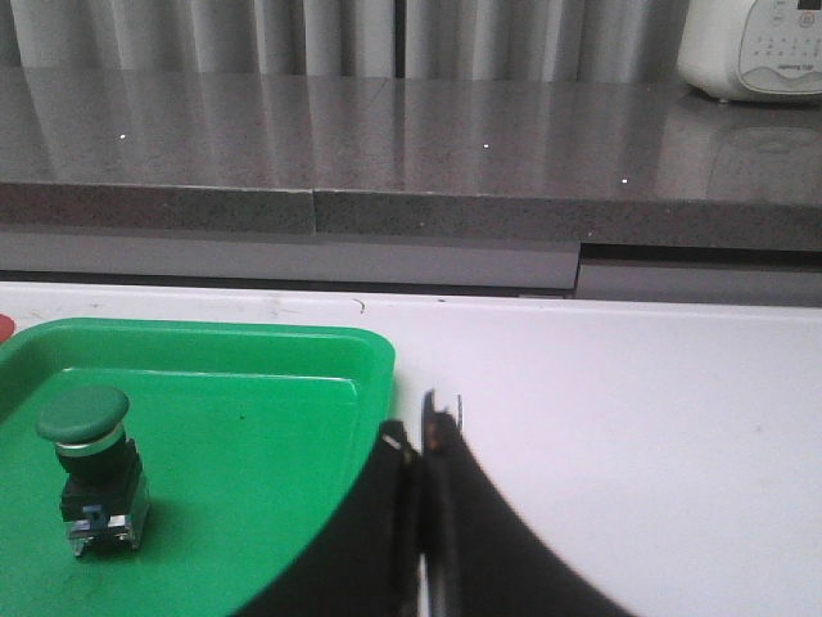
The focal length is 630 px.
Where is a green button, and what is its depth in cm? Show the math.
Location: (81, 414)
Opposite edges: (39, 414), (125, 414)
Apparent span = 125 - 39 = 86 px
Actual span: about 3.7 cm
Depth = focal length * actual span / apparent span = 630 * 3.7 / 86 = 27.1 cm
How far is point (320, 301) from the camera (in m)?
0.544
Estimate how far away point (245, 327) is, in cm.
44.3
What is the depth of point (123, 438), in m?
0.295
